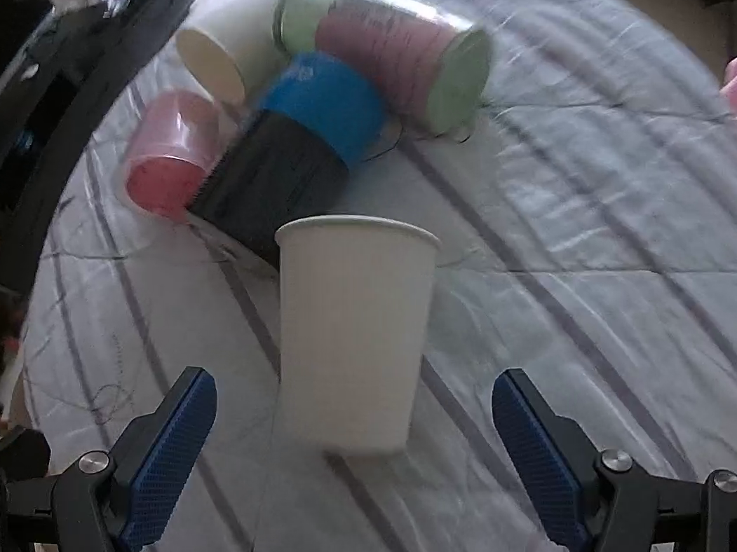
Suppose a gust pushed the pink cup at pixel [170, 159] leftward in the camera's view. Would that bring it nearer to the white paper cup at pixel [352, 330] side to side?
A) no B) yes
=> A) no
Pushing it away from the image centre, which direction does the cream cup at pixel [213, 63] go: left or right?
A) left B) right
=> A) left
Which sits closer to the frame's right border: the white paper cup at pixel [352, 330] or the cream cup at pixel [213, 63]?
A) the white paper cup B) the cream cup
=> A) the white paper cup
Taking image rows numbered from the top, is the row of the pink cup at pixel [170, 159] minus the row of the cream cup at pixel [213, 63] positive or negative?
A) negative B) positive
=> B) positive
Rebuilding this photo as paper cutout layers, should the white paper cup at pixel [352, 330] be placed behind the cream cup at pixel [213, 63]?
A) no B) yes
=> A) no
